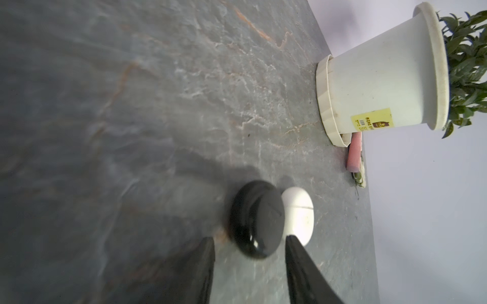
The gap between the jaw tips and the white case at 299,214 is about 7.1 cm.
The gap between the jaw tips and the black case at 257,218 is about 1.8 cm.
